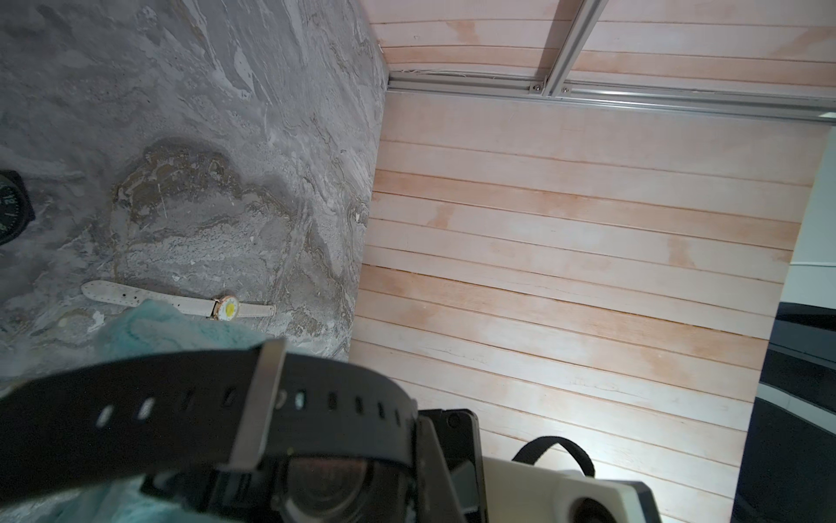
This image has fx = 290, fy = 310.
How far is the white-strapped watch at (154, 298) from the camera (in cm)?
29.7
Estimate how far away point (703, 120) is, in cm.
61.9
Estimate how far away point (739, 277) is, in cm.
63.1
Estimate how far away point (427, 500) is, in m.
0.063
